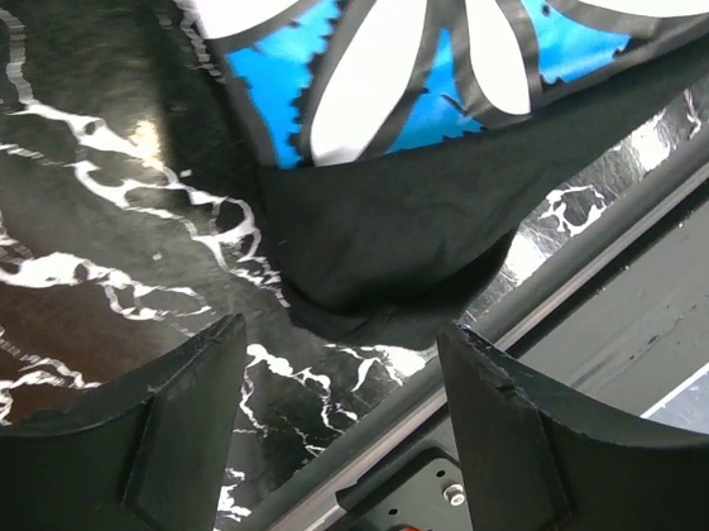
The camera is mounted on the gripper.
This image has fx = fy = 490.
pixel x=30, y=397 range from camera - 23 cm
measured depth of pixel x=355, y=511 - 31 cm
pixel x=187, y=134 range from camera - 19 cm
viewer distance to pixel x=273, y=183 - 19 cm
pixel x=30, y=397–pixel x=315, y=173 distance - 17 cm
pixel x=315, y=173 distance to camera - 18 cm
